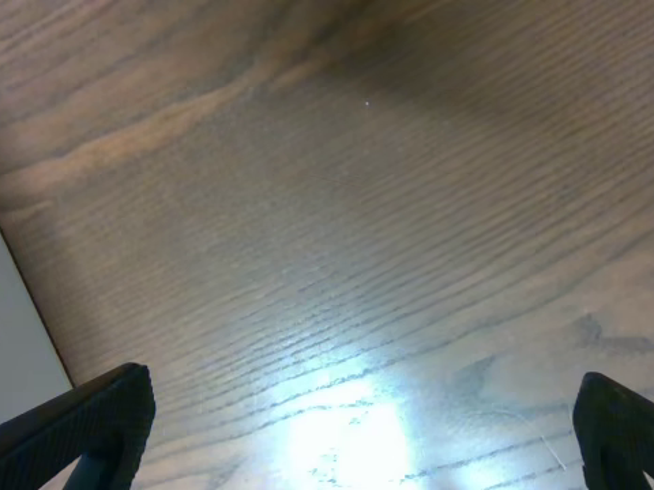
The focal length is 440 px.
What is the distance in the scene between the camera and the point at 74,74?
246 millimetres

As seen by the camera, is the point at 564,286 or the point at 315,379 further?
the point at 315,379

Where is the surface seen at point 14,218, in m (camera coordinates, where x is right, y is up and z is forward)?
(-0.176, 0.015, 0.261)

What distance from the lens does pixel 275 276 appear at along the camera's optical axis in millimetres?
246

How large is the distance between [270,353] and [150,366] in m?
0.071

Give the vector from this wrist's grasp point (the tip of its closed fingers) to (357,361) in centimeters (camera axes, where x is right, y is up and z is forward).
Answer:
(1.1, -3.1, 15.2)

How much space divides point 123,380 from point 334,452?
0.640ft

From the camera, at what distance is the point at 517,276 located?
230 millimetres

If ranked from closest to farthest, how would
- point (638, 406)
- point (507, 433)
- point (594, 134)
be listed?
1. point (638, 406)
2. point (594, 134)
3. point (507, 433)

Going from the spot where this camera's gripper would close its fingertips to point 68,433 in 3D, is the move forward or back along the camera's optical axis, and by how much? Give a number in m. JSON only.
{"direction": "back", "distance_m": 0.020}

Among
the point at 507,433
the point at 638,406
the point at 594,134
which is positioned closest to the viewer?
the point at 638,406

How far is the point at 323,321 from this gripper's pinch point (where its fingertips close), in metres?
0.152

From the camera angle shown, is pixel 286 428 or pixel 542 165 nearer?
pixel 542 165

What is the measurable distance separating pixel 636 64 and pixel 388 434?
236 mm

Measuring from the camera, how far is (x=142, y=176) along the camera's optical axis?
9.79 inches

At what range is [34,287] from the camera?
0.265 metres

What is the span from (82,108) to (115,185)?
0.045 m

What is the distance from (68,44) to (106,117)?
43mm

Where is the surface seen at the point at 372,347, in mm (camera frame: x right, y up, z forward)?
(26, -57, 245)

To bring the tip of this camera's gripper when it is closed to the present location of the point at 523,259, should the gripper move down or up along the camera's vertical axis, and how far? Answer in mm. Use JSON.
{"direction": "up", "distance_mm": 27}

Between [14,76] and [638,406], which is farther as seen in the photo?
[14,76]

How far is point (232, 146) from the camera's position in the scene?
0.789ft

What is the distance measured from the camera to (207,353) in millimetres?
257

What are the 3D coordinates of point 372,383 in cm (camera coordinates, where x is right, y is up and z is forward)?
(2.6, -7.8, 24.7)

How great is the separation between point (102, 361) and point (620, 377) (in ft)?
0.961

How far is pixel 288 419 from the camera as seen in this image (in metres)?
0.256

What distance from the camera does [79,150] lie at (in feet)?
0.824
